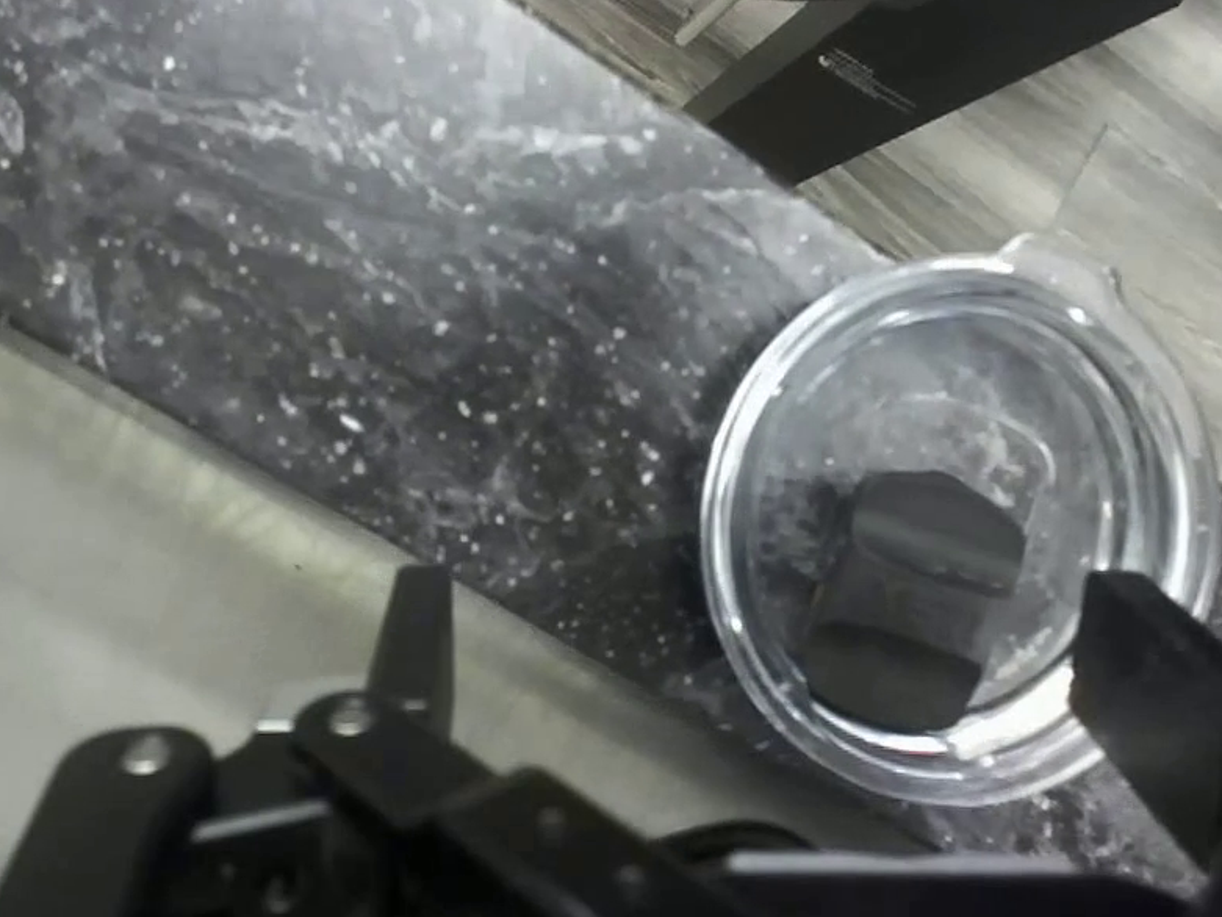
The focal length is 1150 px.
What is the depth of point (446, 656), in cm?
13.3
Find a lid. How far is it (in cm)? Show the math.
Location: (972, 366)
Opposite edges: (898, 267), (1023, 794)
Apparent span = √((1023 − 898)² + (794 − 267)²) = 542 px
Real span ≈ 8.7 cm
Depth = focal length × real span / apparent span = 1150 × 8.7 / 542 = 18.5 cm
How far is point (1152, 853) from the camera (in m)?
0.213
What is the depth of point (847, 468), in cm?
19.5
